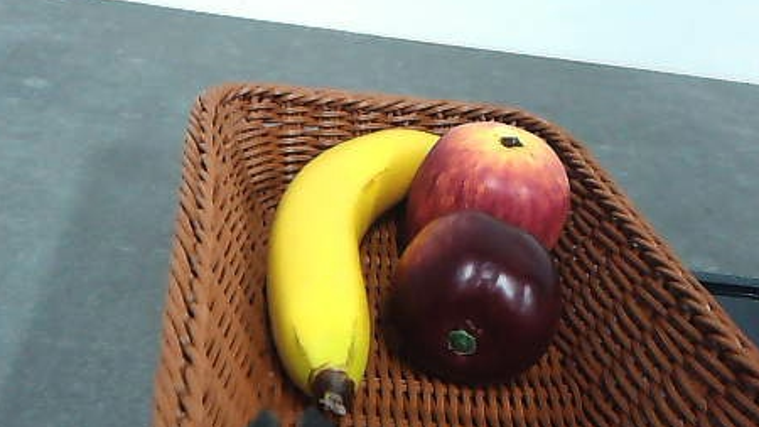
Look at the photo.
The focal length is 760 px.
1. In the real world, how wide is the dark purple fruit located at (476, 289)? Don't use digits.
Sixty-one millimetres
2. From where this photo was taken, how far away is the red-orange apple located at (491, 167)? Don't use digits.
Three hundred nineteen millimetres
